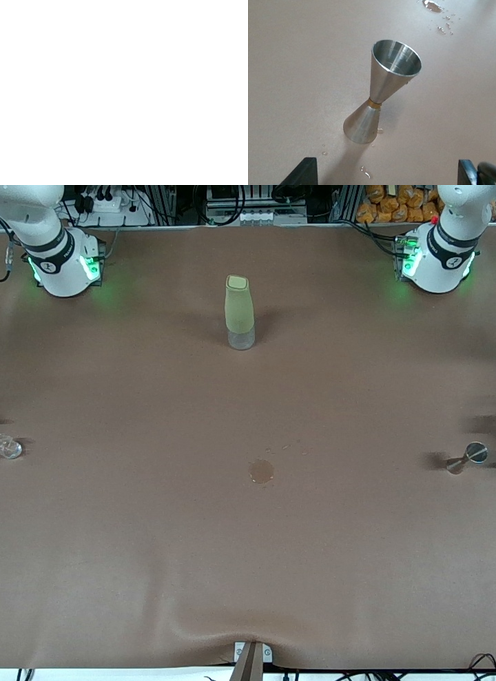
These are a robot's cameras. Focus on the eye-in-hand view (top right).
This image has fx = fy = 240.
If we only count the gripper's forward direction, how far is the silvery hourglass jigger at (382, 91) from the fingertips?
=> around 6.2 cm
Is the gripper's aim off the silvery hourglass jigger at (382, 91) by no more than 2 cm? (Y/N)
=> N
